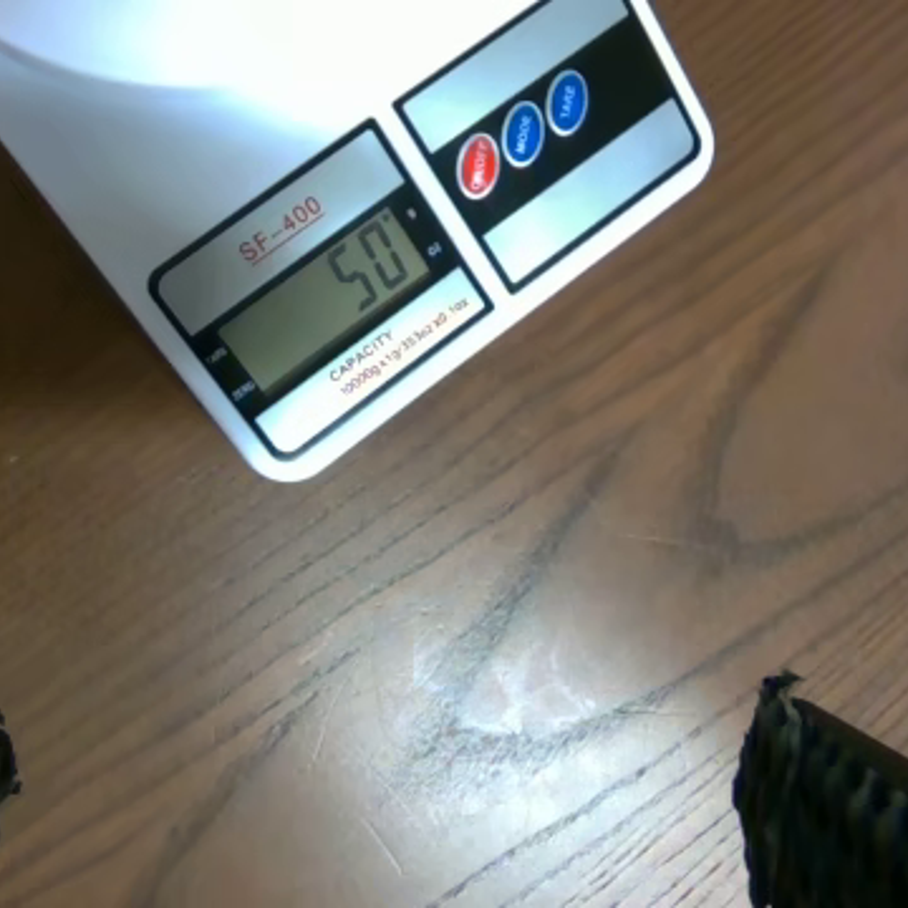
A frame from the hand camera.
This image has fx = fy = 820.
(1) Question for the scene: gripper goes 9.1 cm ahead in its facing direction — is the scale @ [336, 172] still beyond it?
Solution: Yep
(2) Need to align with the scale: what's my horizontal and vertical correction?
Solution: Left by 1.0 cm, up by 4.7 cm
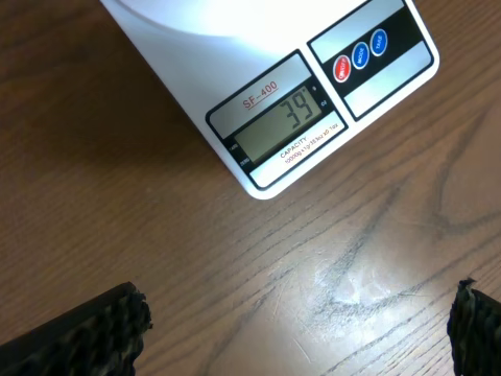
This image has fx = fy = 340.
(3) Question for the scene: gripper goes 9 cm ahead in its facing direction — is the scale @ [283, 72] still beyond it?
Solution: Yep
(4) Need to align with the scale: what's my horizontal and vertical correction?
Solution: Left by 1.0 cm, up by 4.6 cm
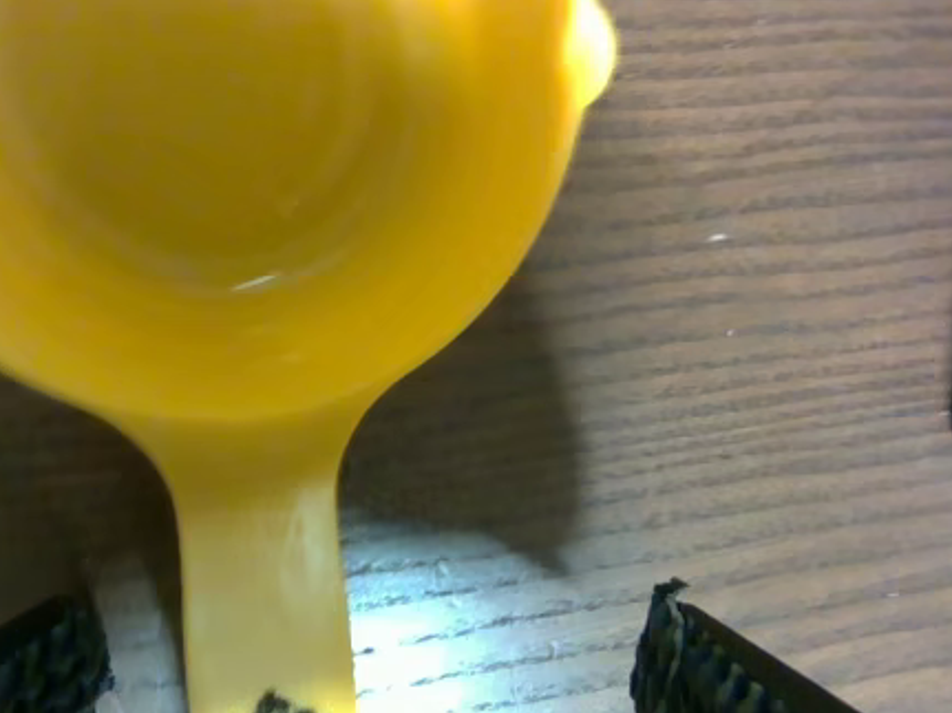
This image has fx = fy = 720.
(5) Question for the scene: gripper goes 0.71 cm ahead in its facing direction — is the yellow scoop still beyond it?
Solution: Yep
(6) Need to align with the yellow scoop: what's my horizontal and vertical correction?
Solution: Left by 2.0 cm, up by 5.6 cm
